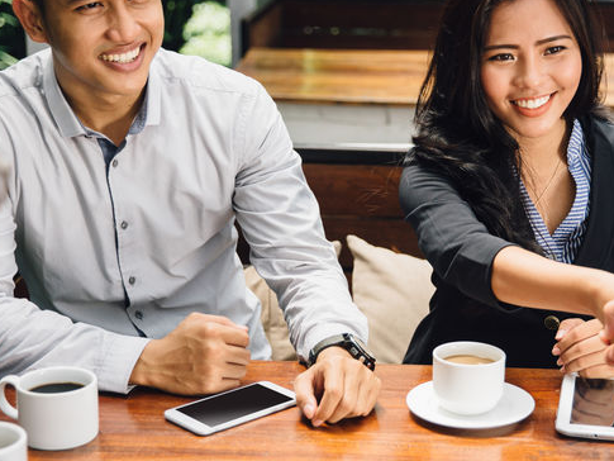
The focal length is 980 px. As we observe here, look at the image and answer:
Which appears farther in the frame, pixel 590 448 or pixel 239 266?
pixel 239 266

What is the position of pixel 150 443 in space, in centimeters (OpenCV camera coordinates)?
(-22, 30, 138)

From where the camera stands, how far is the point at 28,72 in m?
2.00

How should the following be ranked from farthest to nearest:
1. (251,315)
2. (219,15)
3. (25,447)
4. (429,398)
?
(219,15) > (251,315) > (429,398) > (25,447)

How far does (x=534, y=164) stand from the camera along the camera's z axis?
204cm

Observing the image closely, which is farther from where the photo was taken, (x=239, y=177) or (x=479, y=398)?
(x=239, y=177)

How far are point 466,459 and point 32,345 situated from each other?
0.76 meters

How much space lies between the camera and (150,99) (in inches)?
77.6

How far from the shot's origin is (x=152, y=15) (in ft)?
6.35

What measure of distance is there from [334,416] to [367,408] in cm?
6

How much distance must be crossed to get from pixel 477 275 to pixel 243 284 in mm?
633

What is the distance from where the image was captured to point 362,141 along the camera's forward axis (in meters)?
3.83

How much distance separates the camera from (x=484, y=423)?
138 centimetres

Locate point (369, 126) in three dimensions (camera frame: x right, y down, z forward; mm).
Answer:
(237, -397, 3713)

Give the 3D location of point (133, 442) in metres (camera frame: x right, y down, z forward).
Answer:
(-0.24, 0.30, 1.39)

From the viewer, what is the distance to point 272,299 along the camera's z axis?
8.35ft

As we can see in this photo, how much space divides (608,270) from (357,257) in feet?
2.35

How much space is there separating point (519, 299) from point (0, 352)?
0.87 meters

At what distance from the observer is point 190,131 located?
2.00 m

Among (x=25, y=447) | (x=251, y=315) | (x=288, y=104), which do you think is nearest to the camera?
(x=25, y=447)

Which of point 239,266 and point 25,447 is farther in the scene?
point 239,266

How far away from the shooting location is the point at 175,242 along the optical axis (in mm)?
2000

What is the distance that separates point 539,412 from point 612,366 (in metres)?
0.19
